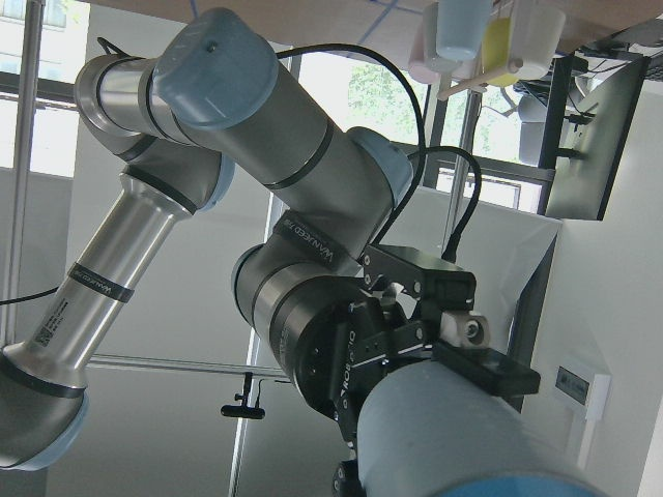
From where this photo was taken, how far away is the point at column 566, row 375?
Its depth is about 104 in.
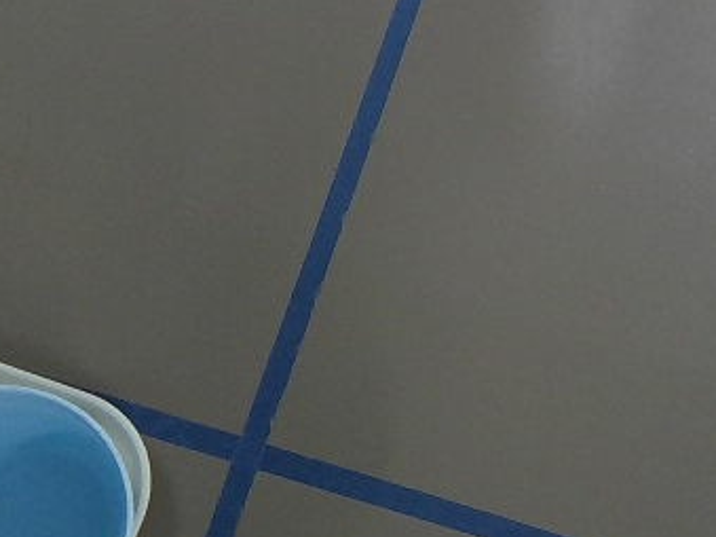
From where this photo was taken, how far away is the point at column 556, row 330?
Its depth is about 16 in.
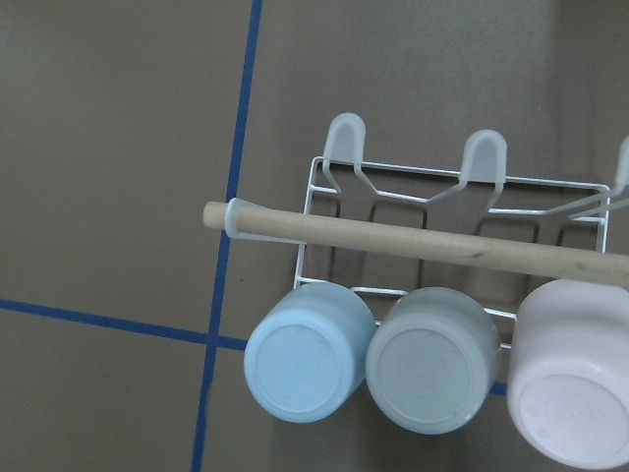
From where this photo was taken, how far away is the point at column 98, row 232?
Its depth is about 17 in.
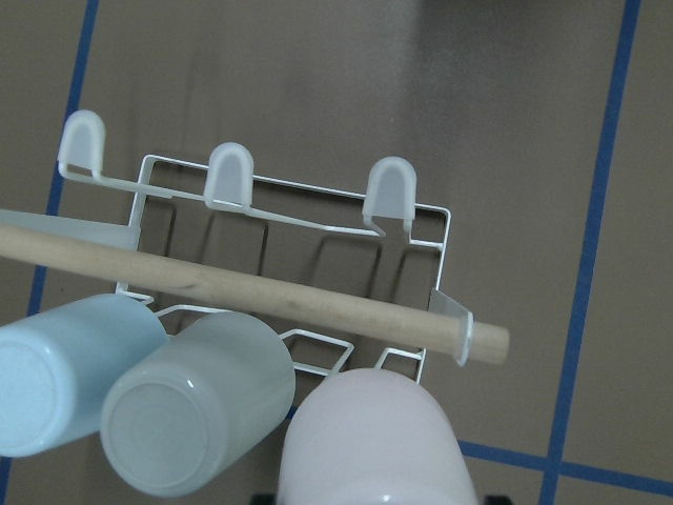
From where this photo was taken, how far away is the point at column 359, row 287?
Its depth is about 14 in.
